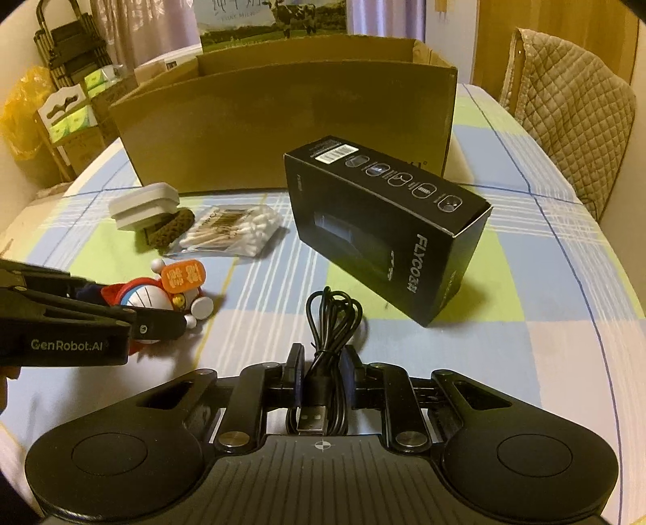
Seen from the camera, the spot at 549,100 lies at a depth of 45.1 centimeters.
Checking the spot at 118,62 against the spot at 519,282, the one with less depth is the spot at 519,282.
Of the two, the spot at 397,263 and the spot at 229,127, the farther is the spot at 229,127.
